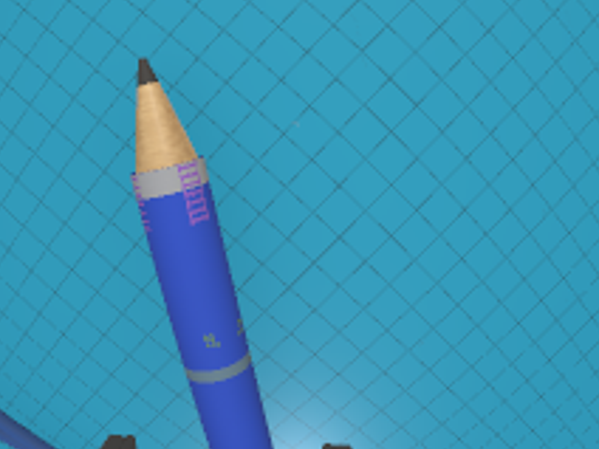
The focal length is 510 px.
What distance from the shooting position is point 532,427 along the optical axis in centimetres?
15.5

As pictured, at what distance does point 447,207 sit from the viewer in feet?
0.449

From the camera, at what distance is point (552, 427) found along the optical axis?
0.156 meters

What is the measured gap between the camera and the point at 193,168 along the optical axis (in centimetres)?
11.8

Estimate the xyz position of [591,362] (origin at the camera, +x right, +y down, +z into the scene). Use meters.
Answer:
(0.102, 0.045, 0.150)

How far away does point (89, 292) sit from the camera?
0.460 ft

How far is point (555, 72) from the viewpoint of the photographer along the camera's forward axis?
0.421ft

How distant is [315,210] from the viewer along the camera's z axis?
136 millimetres

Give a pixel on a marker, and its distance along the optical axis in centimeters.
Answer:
[202, 303], 12.2 centimeters

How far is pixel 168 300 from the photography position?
0.124m
